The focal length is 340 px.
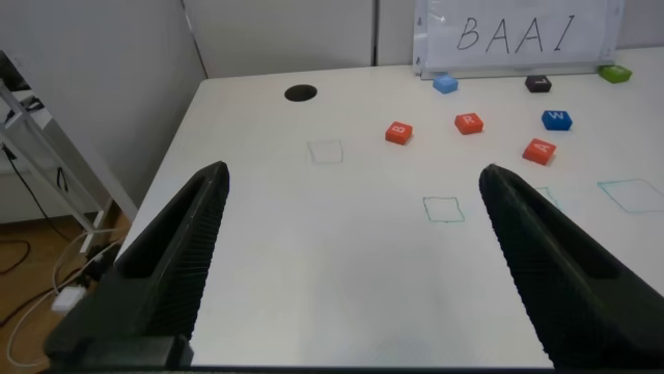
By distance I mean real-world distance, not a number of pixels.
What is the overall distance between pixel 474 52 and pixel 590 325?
2.041 ft

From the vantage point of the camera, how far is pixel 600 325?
0.067 metres

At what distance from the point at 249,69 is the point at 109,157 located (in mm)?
318

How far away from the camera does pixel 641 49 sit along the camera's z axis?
0.641 metres

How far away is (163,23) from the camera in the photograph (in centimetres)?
57.3

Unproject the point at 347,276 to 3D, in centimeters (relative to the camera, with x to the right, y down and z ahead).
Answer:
(2.2, 9.2, 34.1)

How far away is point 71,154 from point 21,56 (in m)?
0.936

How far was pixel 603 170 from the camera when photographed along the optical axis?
0.424 metres

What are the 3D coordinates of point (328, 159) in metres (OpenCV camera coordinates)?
(0.004, -0.037, 0.471)

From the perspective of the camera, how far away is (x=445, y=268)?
0.341 m

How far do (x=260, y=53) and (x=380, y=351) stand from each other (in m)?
0.567

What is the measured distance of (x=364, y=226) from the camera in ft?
1.262

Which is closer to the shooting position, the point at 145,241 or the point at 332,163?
the point at 145,241

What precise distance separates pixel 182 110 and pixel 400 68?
0.435 metres

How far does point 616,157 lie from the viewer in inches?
17.29

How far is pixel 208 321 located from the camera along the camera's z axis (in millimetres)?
316

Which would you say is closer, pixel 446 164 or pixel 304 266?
pixel 304 266

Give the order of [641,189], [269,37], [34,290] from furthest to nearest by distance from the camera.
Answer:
1. [34,290]
2. [269,37]
3. [641,189]

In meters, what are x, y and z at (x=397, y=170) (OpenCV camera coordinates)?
(0.096, -0.020, 0.447)

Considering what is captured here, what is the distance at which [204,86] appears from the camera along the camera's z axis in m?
0.646

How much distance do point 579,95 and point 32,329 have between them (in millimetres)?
1427

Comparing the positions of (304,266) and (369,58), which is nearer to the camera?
(304,266)

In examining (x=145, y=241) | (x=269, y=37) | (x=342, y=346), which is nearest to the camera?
(x=145, y=241)
